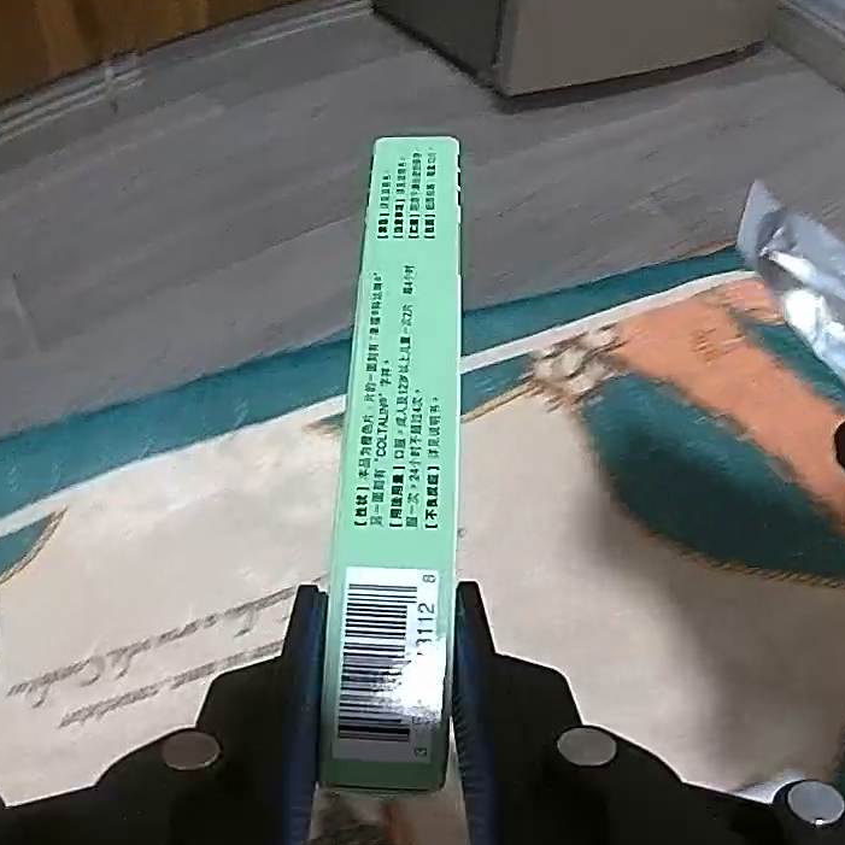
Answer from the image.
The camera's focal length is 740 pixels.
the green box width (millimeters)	19
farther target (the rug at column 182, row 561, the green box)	rug
